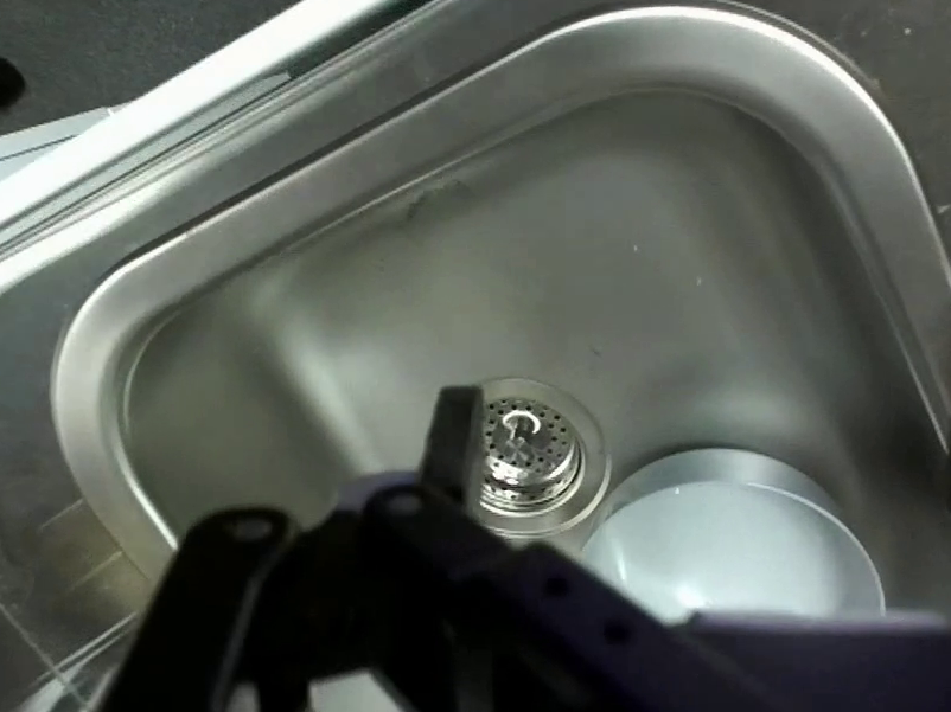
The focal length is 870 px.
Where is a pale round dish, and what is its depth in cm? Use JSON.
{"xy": [728, 551], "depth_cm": 51.7}
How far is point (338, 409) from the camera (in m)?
0.543
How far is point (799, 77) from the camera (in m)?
0.299
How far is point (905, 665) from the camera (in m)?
0.090
